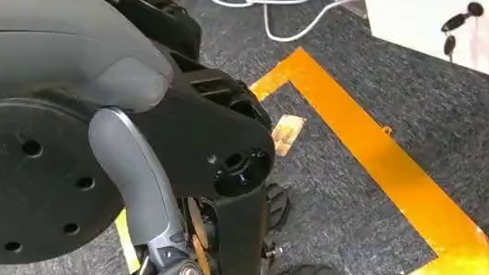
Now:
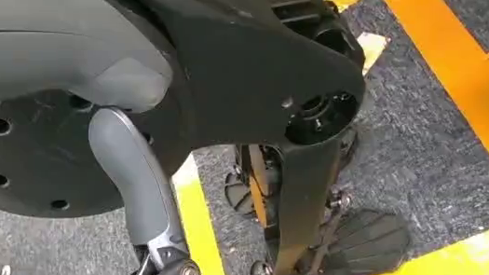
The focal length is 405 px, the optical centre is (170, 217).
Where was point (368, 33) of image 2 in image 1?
[288, 114]
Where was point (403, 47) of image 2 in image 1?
[318, 125]
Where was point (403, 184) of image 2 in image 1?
[333, 239]
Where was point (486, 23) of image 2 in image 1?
[378, 105]
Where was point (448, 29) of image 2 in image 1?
[350, 110]
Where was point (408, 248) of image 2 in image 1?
out of view
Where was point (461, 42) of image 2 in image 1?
[362, 119]
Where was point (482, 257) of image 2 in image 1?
out of view
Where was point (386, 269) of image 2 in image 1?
out of view
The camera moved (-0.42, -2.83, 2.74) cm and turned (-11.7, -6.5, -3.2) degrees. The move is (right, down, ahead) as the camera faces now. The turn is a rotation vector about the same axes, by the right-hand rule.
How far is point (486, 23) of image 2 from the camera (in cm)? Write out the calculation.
Same point in image 1: (378, 105)
Lens distortion: too large to triangulate
Estimated depth ~ 58.9 cm
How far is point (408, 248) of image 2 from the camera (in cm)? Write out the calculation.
Same point in image 1: out of view, so can't triangulate
Estimated depth ~ 55.8 cm
